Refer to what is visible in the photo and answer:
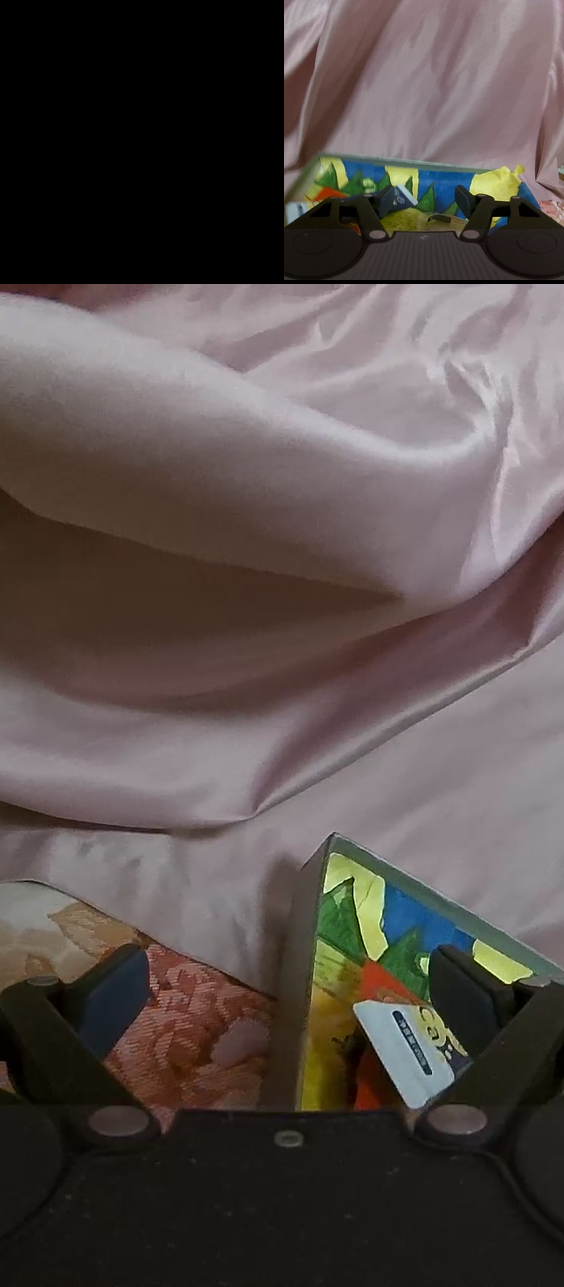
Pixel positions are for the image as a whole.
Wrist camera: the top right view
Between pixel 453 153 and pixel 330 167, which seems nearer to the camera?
pixel 330 167

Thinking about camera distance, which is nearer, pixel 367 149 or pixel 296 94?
pixel 296 94

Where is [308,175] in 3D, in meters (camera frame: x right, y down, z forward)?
(-0.173, 0.050, 0.188)

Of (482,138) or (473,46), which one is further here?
(482,138)

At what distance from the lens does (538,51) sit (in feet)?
0.792

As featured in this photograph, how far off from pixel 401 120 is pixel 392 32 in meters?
0.182

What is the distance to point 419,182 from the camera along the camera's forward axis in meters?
0.242

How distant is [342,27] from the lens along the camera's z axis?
0.506 feet

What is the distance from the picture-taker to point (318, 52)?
0.485 ft

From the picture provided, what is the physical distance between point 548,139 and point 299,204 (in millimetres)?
563

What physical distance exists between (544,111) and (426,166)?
400 millimetres

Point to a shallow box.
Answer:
(440, 178)

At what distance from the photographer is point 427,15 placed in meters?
0.248

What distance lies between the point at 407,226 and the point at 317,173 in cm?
16.5

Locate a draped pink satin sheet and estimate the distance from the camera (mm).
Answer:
(423,86), 279 mm

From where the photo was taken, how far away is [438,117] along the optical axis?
287 millimetres

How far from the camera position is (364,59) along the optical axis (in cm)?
26.8

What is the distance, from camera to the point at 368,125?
0.976 feet

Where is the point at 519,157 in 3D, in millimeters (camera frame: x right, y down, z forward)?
(277, 47, 399)
